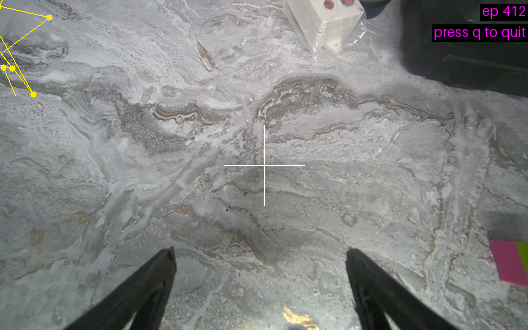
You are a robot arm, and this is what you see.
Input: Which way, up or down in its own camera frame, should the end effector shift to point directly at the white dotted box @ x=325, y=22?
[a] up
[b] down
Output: [a]
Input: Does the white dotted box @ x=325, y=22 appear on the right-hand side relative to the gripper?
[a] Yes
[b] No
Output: [a]
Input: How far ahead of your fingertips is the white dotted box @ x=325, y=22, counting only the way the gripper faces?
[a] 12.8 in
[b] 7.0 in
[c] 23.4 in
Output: [b]
